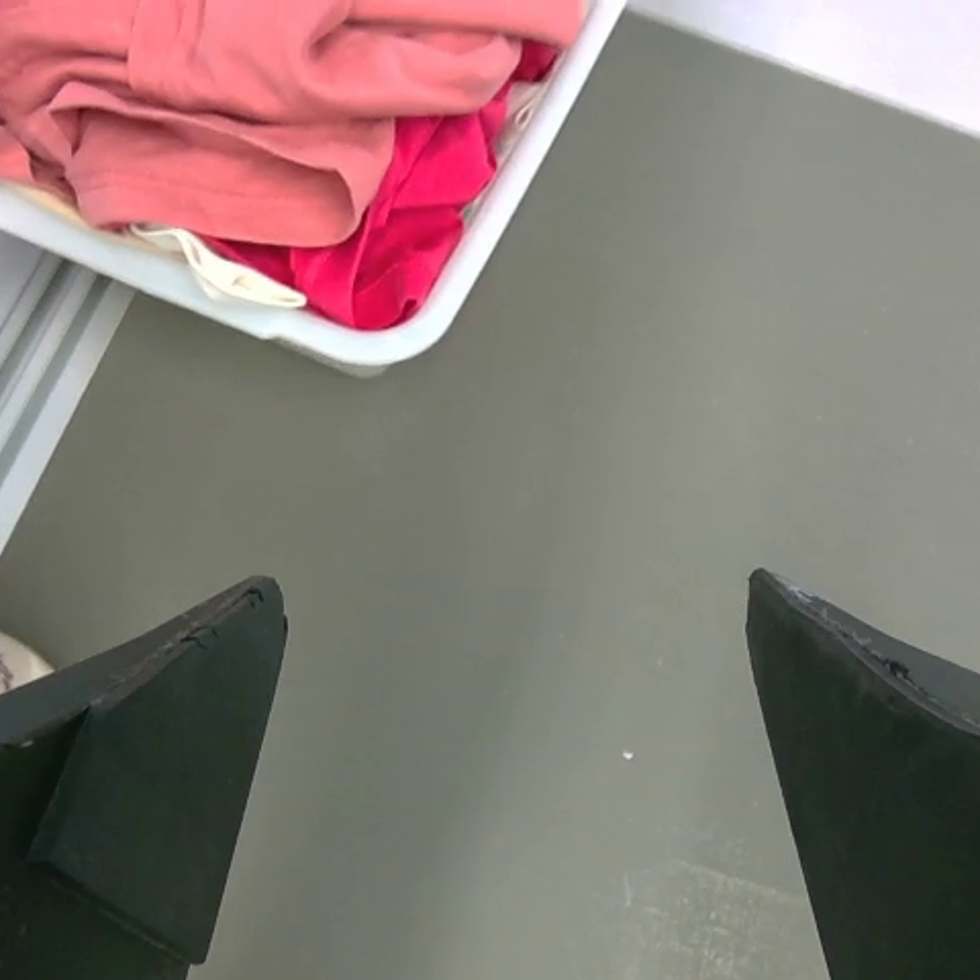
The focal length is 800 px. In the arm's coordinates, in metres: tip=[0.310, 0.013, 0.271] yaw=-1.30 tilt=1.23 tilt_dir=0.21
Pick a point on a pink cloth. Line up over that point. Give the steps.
Pink cloth: at (213, 117)
Where the gripper would land: (427, 711)
Gap right in the picture ≈ -0.097 m
Gap up in the picture ≈ 0.194 m
Picture right, in the arm's axes = (cos(yaw), sin(yaw)) = (cos(-1.30), sin(-1.30)) = (0.267, -0.964)
Picture up, in the arm's axes = (-sin(yaw), cos(yaw)) = (0.964, 0.267)
Move = gap right * picture right + gap up * picture up = -0.097 * (0.267, -0.964) + 0.194 * (0.964, 0.267) = (0.161, 0.145) m
New position = tip + move = (0.310, 0.013) + (0.161, 0.145) = (0.471, 0.158) m
Distance to move = sqrt(0.161^2 + 0.145^2) = 0.217 m
Lined up before the move (within 0.02 m)? 0.217 >= 0.02, so no
